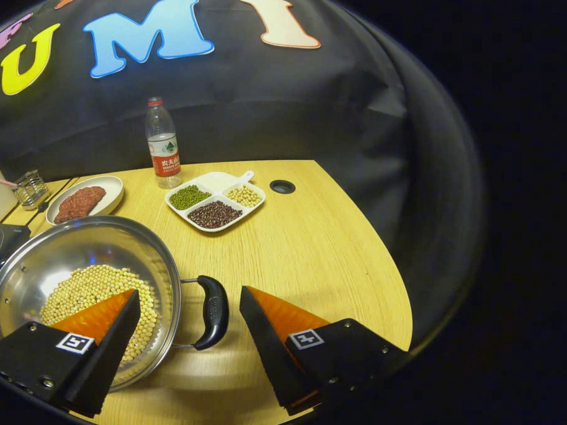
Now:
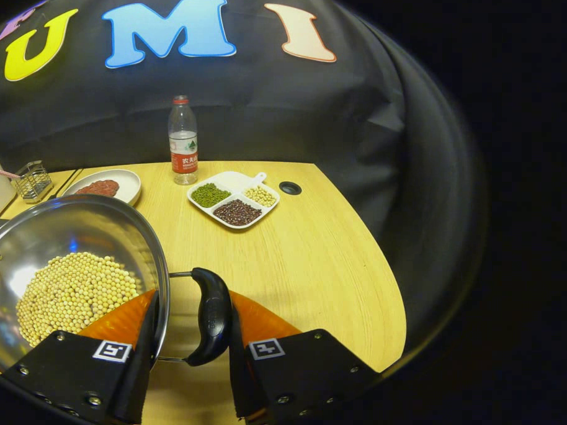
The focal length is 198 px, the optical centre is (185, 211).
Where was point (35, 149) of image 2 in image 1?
[34, 159]
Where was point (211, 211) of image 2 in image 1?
[186, 214]
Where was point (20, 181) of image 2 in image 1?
[19, 189]
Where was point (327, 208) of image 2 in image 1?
[324, 206]
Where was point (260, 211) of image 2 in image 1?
[240, 213]
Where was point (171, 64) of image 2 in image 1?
[152, 68]
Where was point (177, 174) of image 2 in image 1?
[160, 177]
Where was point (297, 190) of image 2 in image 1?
[290, 189]
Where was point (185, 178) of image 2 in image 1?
[169, 182]
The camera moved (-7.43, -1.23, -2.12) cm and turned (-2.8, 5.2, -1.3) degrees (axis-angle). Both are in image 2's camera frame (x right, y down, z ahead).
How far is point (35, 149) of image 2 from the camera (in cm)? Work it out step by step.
Match in image 1: (34, 159)
Lens distortion: too large to triangulate
Depth ~ 52.3 cm
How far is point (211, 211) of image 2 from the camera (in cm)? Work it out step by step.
Match in image 1: (186, 214)
Lens distortion: small
Without the rotation = (186, 214) rotated by (2.8, -5.2, 1.3) degrees = (168, 204)
Disparity in x = 168 - 211 = -43 px
Pixels from centre = 168 - 185 = -17 px
Depth = (focal length * move right - pixels from centre * move ahead) / disparity = (198 * (-7.43) - (-17) * (-2.12)) / (-43) = (-1471.14 - 36.04) / (-43) = -1507.18 / (-43) = 35.1 cm
